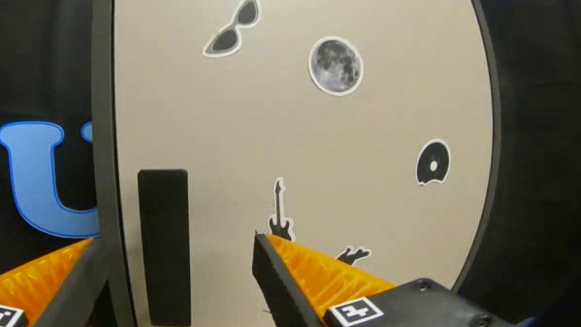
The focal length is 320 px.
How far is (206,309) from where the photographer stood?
225 mm

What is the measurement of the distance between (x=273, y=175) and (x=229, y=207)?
3.9cm

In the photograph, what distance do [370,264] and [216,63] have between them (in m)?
0.23

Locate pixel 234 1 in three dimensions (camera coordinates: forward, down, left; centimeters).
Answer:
(19.5, -13.0, 3.3)

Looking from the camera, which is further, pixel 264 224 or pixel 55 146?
pixel 55 146

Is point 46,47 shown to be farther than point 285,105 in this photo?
Yes

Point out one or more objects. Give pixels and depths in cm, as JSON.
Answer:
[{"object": "black upright handle", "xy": [164, 246], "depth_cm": 19.7}]

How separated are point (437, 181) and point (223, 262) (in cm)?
19.7

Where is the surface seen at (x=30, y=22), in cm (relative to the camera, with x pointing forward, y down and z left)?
(44.7, -33.9, 54.5)

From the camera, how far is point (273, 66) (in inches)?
8.28

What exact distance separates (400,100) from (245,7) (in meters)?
0.15

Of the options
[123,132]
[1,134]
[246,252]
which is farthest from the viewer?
[1,134]

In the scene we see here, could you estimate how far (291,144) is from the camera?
0.729ft

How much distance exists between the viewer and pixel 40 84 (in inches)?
19.24

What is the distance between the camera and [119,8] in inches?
6.70

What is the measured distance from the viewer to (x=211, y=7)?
0.626 feet

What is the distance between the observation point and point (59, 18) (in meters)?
0.48

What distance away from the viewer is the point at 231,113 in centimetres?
20.6
